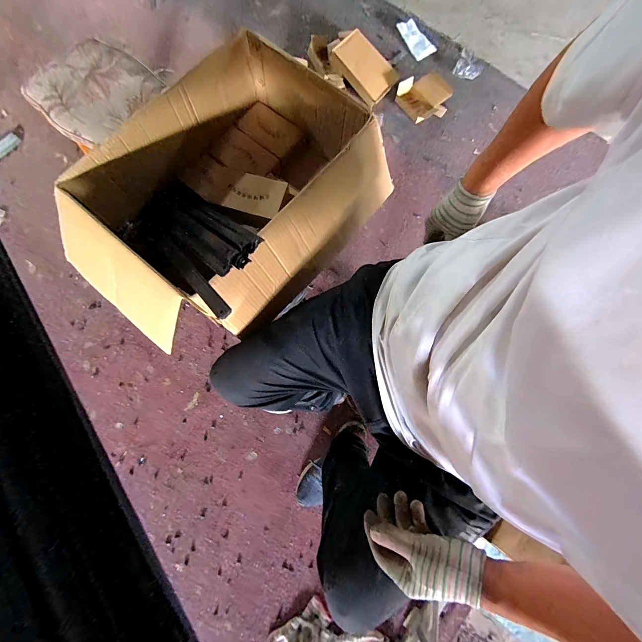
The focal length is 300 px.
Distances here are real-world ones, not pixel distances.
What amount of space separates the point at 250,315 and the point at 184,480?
0.689m

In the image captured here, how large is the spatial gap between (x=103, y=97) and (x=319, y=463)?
1191mm

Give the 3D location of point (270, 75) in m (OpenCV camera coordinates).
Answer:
(-0.108, -0.524, 0.638)

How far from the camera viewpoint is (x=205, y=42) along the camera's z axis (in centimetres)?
135.6

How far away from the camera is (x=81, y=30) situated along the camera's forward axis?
1.334 meters

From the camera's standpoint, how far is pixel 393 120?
4.125 feet

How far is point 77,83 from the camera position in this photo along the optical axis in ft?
2.703

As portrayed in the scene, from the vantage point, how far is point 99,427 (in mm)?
921

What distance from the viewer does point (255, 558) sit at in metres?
0.880

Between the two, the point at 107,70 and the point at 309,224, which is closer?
the point at 309,224

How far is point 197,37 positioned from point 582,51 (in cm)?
169.0

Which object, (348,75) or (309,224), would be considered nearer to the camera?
(309,224)

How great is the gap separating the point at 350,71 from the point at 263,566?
1822 mm

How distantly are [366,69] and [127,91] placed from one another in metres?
0.948

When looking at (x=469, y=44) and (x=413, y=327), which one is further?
(x=469, y=44)

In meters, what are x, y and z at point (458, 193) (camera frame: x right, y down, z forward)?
(0.206, -0.191, 0.448)

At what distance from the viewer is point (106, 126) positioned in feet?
2.595

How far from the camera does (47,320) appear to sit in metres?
1.023

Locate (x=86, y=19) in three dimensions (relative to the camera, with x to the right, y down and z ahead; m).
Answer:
(-1.038, -1.337, 1.325)

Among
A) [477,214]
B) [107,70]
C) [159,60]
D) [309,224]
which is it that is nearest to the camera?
[477,214]

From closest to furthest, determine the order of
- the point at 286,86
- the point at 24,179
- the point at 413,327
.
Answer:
the point at 413,327
the point at 286,86
the point at 24,179

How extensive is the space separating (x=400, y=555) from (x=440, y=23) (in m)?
2.009

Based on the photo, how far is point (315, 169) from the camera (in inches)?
28.52
